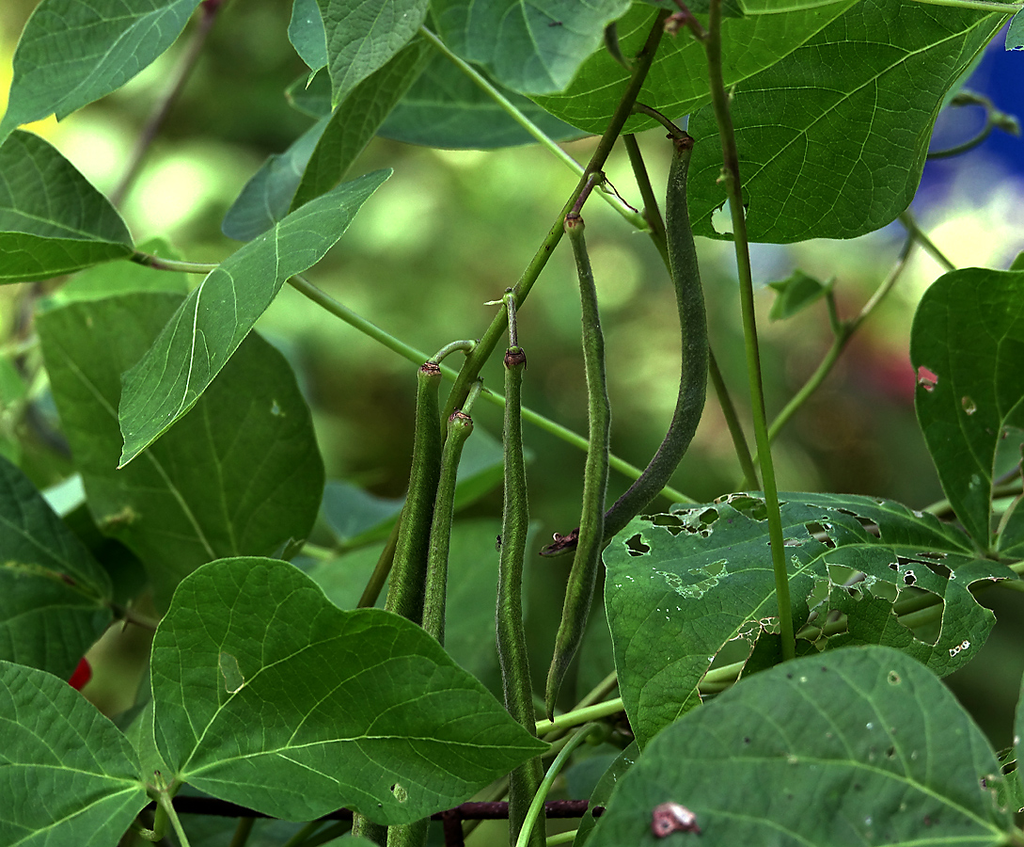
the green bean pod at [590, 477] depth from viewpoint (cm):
29.6
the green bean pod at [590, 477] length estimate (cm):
10.4
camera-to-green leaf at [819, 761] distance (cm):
25.3
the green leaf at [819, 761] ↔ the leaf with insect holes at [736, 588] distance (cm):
6.5
